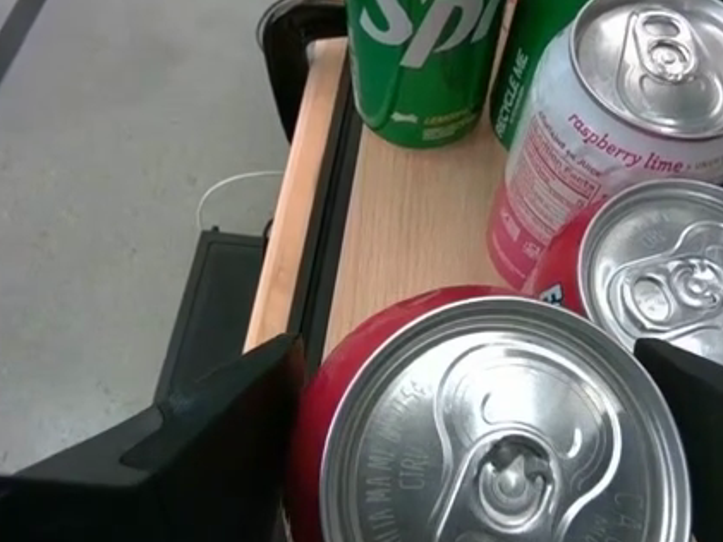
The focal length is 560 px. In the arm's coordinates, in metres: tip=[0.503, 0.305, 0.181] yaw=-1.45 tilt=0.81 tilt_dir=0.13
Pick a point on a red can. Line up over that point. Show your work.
Red can: pixel (492, 438)
Spot straight below the gripper: (470, 358)
Gap right in the image ≈ 0.001 m
Gap up in the image ≈ -0.019 m
Image right, in the arm's axes = (cos(yaw), sin(yaw)) = (cos(-1.45), sin(-1.45)) = (0.121, -0.993)
Image up, in the arm's axes = (-sin(yaw), cos(yaw)) = (0.993, 0.121)
Move = gap right · image right + gap up · image up = 0.001 · (0.121, -0.993) + (-0.019) · (0.993, 0.121) = (-0.019, -0.003) m
New position = tip + move = (0.503, 0.305) + (-0.019, -0.003) = (0.484, 0.302) m
Length of the move = √((-0.019)² + (-0.003)²) = 0.019 m
Already lined up (within 0.02 m)? 0.019 < 0.02, so yes
